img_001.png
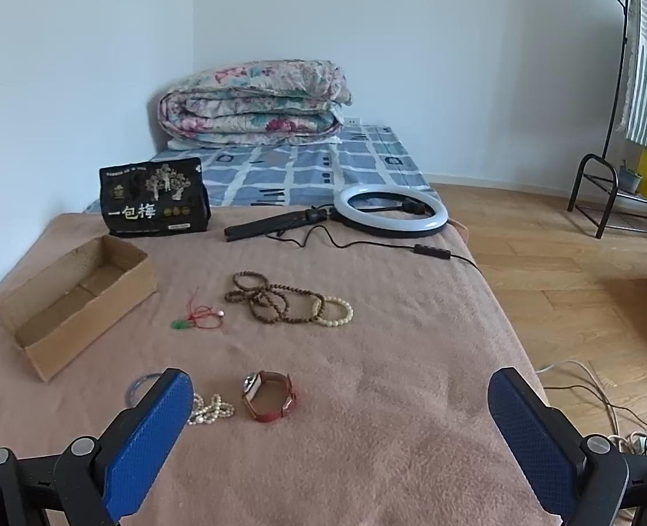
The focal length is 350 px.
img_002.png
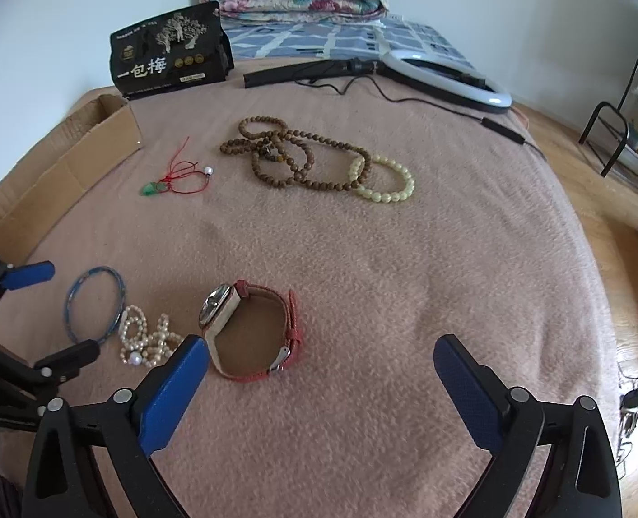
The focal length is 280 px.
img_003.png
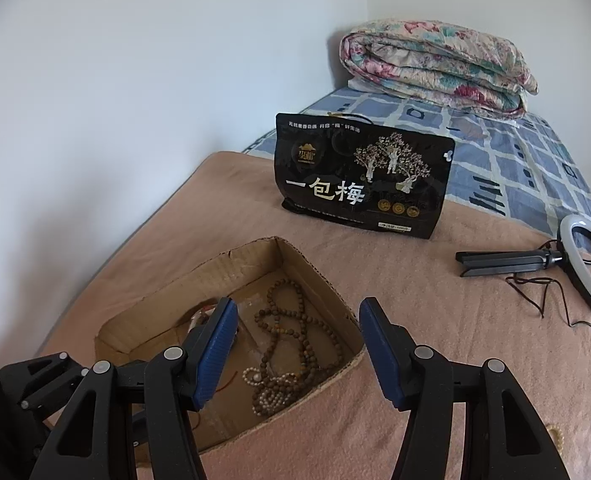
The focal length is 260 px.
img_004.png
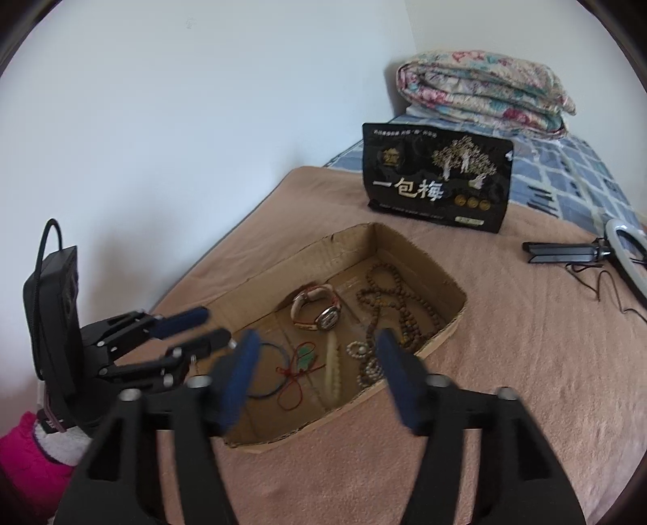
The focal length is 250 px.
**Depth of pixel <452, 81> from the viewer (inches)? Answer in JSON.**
{"answer_in": 24.6}

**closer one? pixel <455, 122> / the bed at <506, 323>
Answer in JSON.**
{"answer": "bed at <506, 323>"}

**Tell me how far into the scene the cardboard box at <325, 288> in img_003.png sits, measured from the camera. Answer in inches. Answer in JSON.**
{"answer_in": 9.6}

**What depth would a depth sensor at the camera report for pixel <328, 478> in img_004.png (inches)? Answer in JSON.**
{"answer_in": 6.7}

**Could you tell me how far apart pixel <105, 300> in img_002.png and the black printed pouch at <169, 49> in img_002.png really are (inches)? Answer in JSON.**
{"answer_in": 16.8}

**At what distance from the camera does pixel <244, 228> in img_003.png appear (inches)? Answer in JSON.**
{"answer_in": 15.4}

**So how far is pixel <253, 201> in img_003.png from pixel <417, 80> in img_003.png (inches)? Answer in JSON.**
{"answer_in": 29.2}

